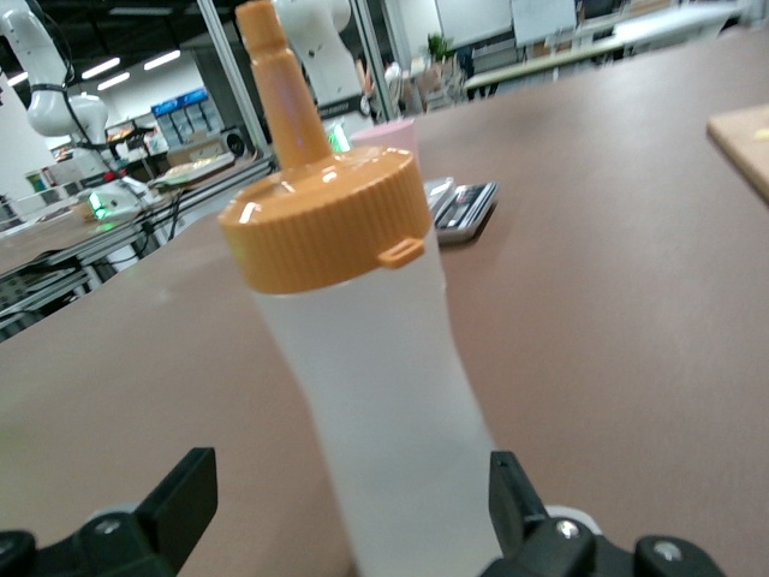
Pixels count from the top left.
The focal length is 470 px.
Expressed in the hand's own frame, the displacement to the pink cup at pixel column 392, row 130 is 0.8 in to the right, 7.5 in up and 14.1 in forward.
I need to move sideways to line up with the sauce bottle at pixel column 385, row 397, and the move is 0.4 in to the right.
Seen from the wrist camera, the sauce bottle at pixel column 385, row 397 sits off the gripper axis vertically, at 1.3 in up.
